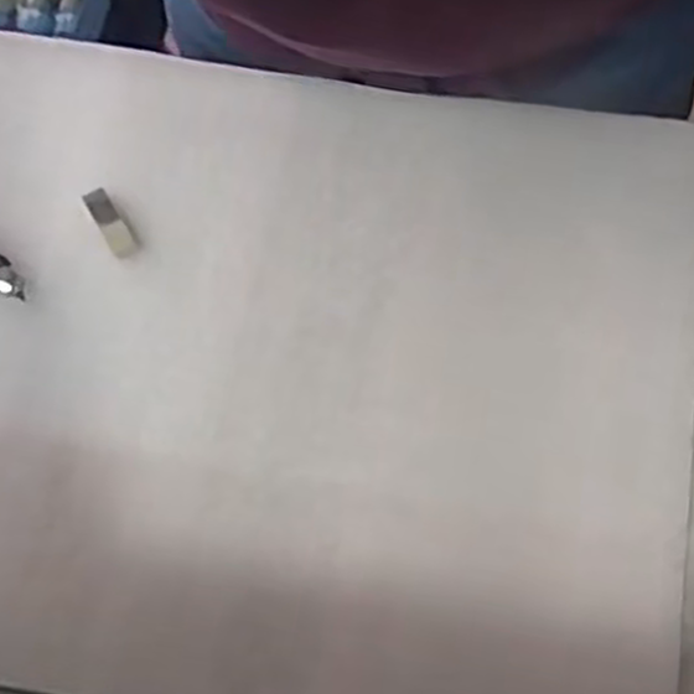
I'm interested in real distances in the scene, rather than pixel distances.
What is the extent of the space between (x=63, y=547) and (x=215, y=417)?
0.081m

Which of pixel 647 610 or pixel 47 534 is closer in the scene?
pixel 647 610

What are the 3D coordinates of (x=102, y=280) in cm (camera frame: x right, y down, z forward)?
(-11.3, -3.2, 47.2)

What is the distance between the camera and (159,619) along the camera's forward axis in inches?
16.03

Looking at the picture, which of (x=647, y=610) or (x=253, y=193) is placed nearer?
(x=647, y=610)

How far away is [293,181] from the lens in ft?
1.593

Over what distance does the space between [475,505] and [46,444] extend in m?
0.188

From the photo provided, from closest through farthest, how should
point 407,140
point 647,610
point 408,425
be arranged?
point 647,610, point 408,425, point 407,140

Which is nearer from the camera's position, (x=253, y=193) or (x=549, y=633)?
(x=549, y=633)

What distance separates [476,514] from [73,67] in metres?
0.313

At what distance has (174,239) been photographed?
1.573 ft

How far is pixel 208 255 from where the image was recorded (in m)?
0.476

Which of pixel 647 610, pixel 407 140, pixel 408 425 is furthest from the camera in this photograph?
pixel 407 140

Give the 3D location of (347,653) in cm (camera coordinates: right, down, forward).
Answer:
(0.1, 11.9, 39.0)

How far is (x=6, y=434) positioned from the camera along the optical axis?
44.7cm

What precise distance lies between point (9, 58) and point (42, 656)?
307 millimetres

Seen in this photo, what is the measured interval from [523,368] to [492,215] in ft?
0.261

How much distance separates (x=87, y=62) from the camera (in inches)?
20.46

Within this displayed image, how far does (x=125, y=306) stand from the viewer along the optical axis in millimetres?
467

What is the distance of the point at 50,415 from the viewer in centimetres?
44.8

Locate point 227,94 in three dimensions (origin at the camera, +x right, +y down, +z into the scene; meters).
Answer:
(-0.061, -0.131, 0.508)

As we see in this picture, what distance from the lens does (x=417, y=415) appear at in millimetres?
427

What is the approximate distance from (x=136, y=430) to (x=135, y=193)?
121mm
